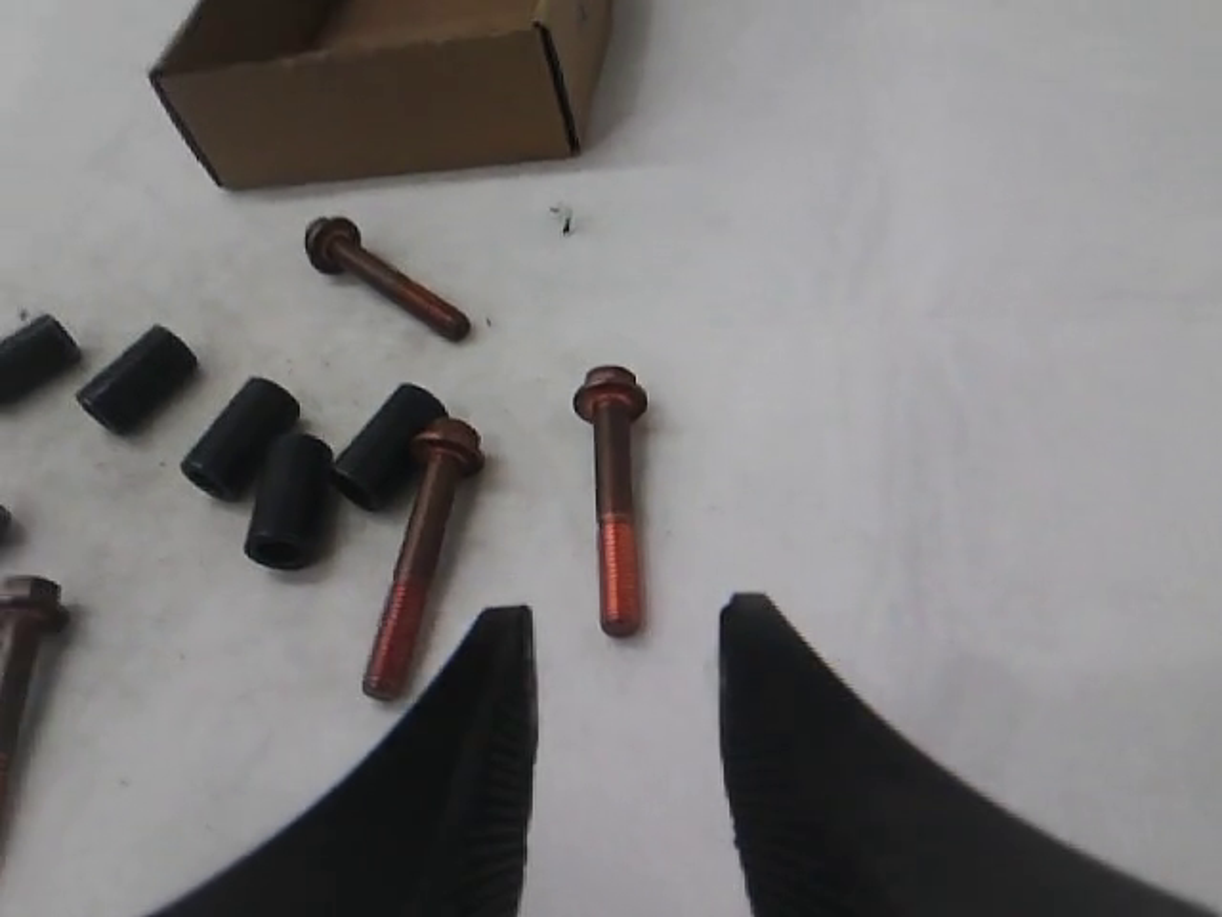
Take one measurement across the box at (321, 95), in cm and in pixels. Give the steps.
True span ≈ 16.2 cm
Opposite edges: (159, 95), (592, 95)
Span in the image = 592 - 159 = 433 px
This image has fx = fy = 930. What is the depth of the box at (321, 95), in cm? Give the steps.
Depth = focal length * true span / span in the image = 930 * 16.2 / 433 = 34.8 cm
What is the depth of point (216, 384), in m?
0.31
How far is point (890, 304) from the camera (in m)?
0.28
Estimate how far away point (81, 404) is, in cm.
29.8
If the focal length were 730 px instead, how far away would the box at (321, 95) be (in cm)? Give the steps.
Depth = focal length * true span / span in the image = 730 * 16.2 / 433 = 27.3 cm
